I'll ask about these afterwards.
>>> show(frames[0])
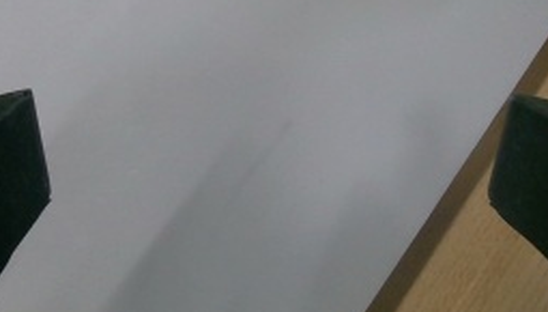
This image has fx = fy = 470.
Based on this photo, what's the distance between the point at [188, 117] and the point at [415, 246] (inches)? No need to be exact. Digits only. 3
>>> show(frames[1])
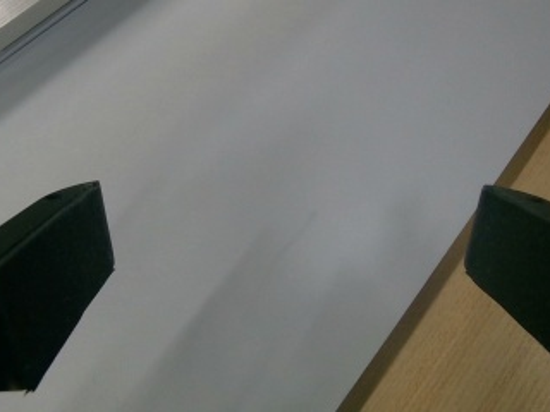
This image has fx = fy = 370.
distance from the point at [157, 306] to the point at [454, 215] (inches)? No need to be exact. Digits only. 4
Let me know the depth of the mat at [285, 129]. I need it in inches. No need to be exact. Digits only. 6
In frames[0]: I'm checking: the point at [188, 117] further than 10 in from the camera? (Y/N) N
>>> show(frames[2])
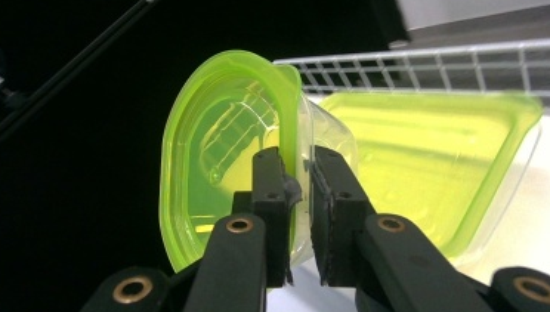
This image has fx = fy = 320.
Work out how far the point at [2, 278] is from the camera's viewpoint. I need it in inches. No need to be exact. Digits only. 37
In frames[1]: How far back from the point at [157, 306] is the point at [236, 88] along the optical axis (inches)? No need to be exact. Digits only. 2
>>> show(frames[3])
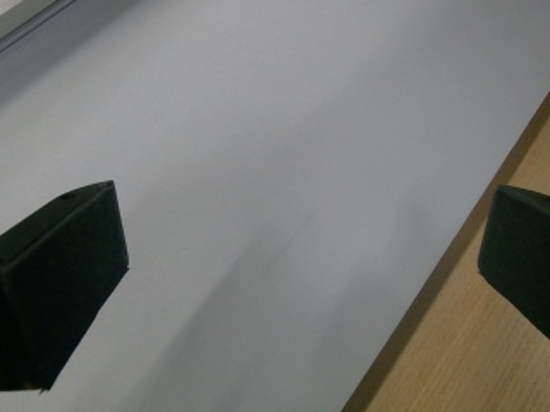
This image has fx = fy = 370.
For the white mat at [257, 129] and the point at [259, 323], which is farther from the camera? white mat at [257, 129]
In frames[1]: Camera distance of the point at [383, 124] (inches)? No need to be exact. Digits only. 6
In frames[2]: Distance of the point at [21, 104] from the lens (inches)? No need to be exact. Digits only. 35
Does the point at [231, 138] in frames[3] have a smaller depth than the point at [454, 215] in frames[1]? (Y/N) N
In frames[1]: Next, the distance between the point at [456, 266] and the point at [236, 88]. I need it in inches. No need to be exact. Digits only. 5
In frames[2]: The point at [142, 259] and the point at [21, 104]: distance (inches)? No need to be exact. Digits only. 25
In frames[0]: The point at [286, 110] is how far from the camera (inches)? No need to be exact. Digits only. 6
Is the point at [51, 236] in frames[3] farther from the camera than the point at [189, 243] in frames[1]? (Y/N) N
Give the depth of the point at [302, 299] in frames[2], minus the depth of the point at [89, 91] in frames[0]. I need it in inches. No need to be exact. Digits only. 12
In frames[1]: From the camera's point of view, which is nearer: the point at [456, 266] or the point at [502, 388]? point at [502, 388]
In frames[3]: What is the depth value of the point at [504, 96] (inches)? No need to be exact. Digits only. 6
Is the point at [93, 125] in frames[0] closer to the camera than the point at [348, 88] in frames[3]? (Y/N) Y
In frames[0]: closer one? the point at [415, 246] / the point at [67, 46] point at [415, 246]
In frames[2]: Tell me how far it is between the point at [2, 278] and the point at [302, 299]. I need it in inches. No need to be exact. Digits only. 39
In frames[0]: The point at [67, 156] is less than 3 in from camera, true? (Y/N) N
